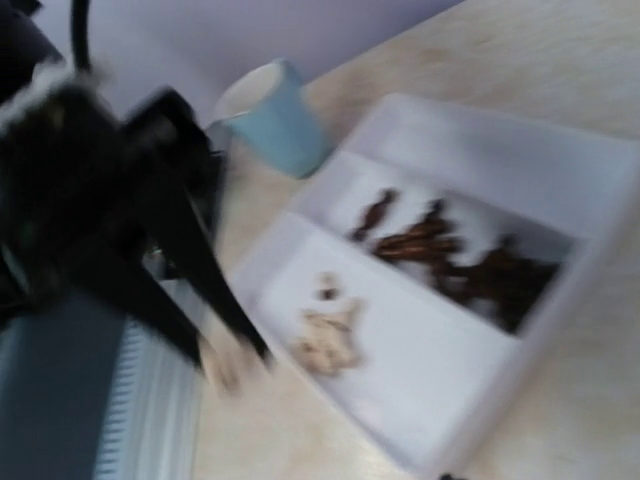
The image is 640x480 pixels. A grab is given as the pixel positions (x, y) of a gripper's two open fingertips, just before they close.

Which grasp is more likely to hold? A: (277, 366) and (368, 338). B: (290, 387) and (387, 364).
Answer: A

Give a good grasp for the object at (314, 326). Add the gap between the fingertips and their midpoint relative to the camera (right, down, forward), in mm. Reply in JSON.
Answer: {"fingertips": [[287, 340], [370, 329]], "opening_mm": 81, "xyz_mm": [9, 77, 409]}

